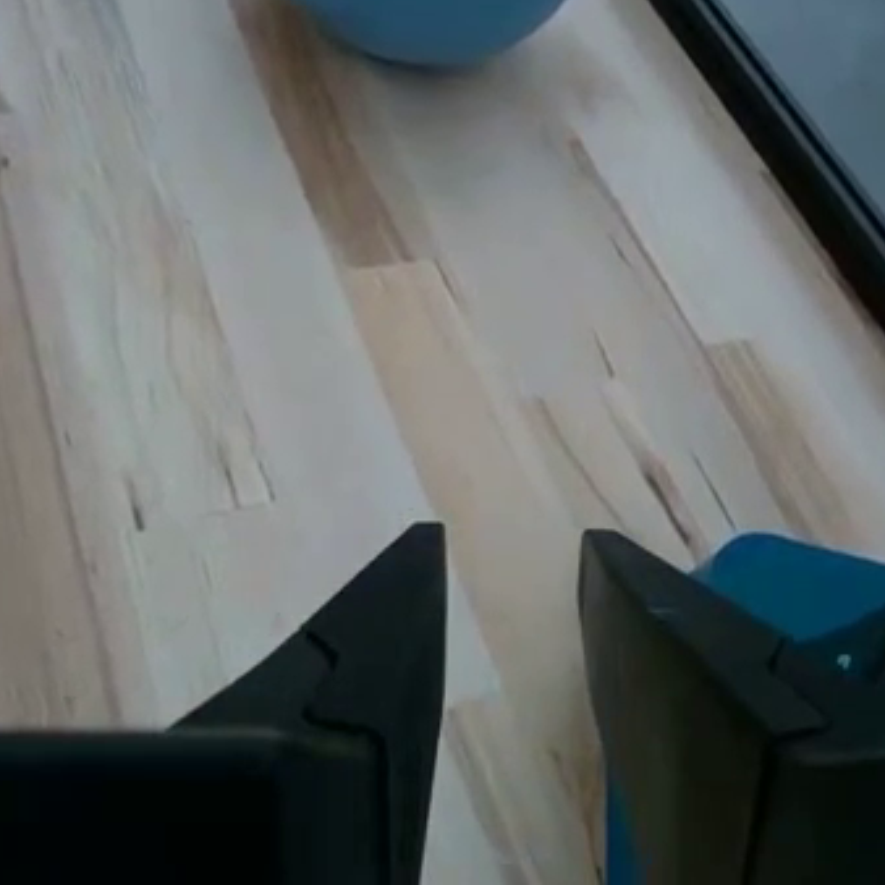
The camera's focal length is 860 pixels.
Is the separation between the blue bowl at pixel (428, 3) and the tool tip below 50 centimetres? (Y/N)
Y
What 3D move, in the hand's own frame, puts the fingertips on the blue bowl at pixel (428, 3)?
left: 1.5 centimetres; up: 8.9 centimetres; forward: 24.4 centimetres
